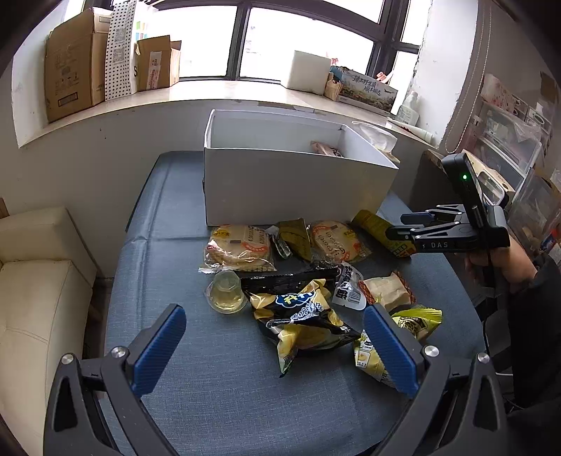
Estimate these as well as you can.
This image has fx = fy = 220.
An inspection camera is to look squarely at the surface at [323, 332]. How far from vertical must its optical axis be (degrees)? 48°
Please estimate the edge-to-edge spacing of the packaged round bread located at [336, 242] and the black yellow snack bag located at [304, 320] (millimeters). 59 mm
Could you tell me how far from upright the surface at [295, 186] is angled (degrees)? 1°
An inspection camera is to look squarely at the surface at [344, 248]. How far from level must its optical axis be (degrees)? 85°
